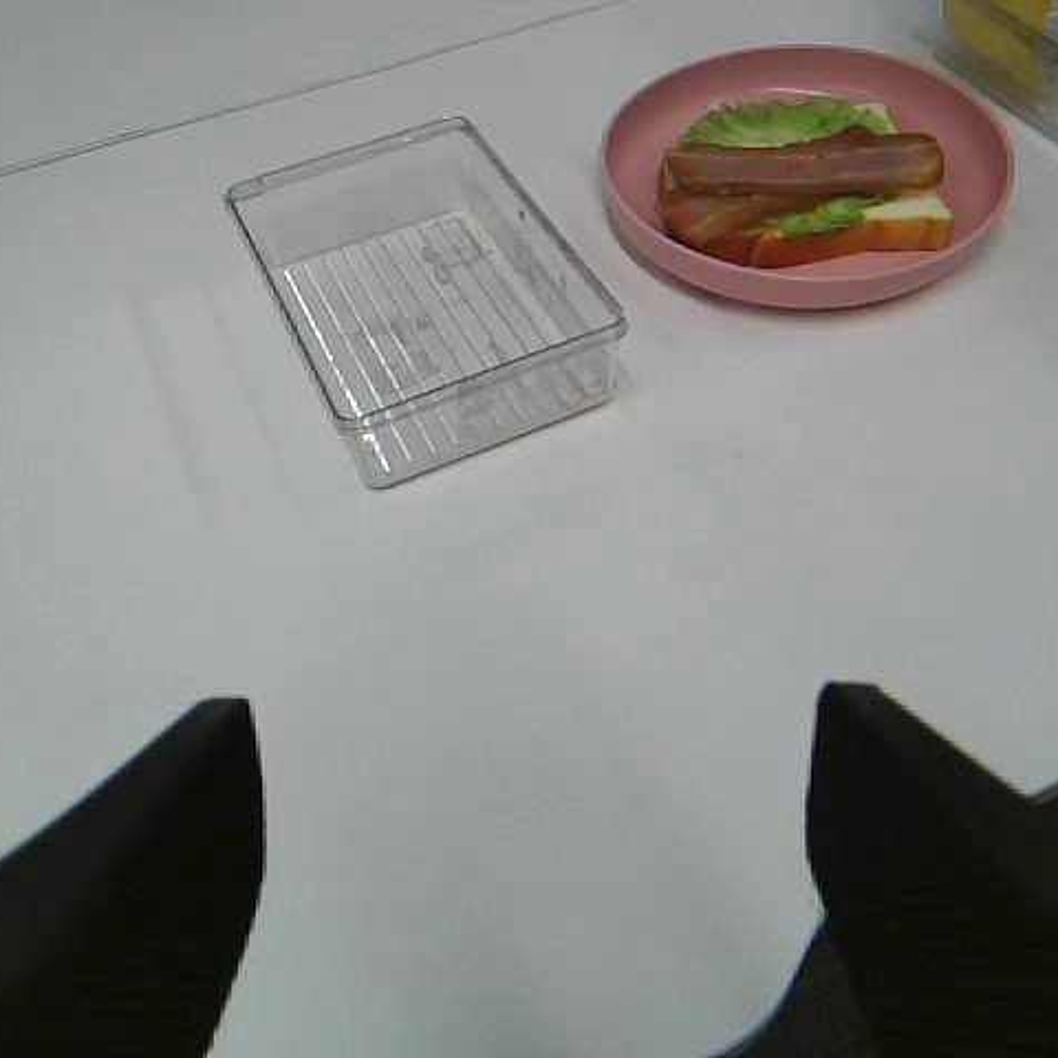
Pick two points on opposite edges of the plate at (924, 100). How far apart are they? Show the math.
Real span ≈ 20.5 cm
Edges: (602, 177), (1012, 177)
Span in pixels = 1012 - 602 = 410 px
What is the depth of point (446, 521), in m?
0.462
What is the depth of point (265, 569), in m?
0.451
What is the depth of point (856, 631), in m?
0.414
